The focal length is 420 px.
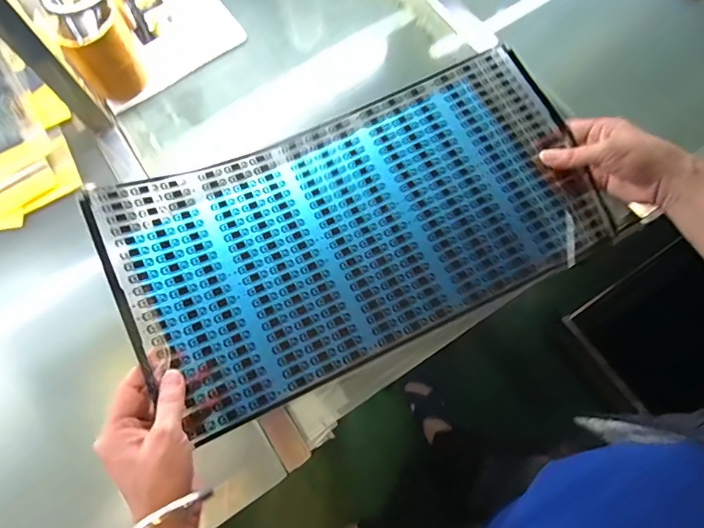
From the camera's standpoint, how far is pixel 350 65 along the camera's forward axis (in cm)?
56.5

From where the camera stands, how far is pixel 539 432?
44.96 inches

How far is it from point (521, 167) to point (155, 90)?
49.2cm

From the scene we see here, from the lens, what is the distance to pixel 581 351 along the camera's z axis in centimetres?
107.5

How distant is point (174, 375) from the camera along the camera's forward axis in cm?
34.7

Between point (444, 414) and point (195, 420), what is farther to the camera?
point (444, 414)

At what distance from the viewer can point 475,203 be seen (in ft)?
1.461

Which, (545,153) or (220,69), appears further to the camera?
(220,69)

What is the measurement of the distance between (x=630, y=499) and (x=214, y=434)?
0.291 metres

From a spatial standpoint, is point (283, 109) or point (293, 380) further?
point (283, 109)

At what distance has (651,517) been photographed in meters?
0.206

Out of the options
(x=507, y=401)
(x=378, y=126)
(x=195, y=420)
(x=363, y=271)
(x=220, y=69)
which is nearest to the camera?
(x=195, y=420)

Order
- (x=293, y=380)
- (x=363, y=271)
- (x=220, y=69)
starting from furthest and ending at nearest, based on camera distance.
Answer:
(x=220, y=69)
(x=363, y=271)
(x=293, y=380)

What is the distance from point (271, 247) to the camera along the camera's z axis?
419mm

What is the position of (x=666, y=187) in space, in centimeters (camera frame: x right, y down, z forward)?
(28.7, -7.0, 39.9)

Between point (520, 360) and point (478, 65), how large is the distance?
884 millimetres

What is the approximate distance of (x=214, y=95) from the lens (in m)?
0.578

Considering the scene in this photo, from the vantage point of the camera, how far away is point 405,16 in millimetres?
633

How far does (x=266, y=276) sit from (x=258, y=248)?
0.030 metres

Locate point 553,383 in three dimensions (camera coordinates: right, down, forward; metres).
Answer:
(0.525, 0.314, 1.126)

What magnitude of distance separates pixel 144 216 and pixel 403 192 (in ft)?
0.854

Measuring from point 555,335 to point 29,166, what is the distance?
3.737ft

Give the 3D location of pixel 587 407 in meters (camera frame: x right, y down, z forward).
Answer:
(0.593, 0.364, 1.093)
